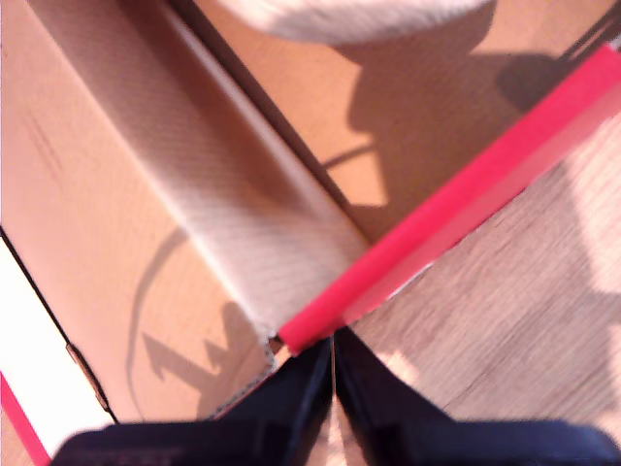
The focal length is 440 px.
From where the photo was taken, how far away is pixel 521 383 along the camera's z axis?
0.600ft

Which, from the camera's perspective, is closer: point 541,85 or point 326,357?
point 326,357

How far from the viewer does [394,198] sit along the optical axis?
199 mm

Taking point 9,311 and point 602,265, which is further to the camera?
point 9,311

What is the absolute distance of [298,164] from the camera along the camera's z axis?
8.39 inches

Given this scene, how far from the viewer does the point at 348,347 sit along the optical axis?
0.365 feet

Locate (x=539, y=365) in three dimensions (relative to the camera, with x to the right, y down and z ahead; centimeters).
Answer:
(8.9, 5.0, 18.0)

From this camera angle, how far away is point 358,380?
3.71 inches

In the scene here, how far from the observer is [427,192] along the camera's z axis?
19.3cm

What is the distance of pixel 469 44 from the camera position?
187 millimetres

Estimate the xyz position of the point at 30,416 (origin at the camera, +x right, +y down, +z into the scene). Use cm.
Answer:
(-18.5, 11.1, 28.0)

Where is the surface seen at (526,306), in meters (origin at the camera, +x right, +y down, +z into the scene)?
(0.084, 0.027, 0.182)

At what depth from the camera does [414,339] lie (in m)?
0.200

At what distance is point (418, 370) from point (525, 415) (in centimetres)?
4.6

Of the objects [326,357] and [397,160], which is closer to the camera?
[326,357]

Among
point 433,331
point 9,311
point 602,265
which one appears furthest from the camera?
point 9,311

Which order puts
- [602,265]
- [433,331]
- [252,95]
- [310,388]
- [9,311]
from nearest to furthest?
1. [310,388]
2. [602,265]
3. [433,331]
4. [252,95]
5. [9,311]

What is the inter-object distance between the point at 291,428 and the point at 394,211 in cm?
13.9

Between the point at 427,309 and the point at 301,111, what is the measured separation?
0.371 feet

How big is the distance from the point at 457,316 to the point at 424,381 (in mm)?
33

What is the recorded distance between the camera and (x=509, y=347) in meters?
0.184

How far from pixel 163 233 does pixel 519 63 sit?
153 mm

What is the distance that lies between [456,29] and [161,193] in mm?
144
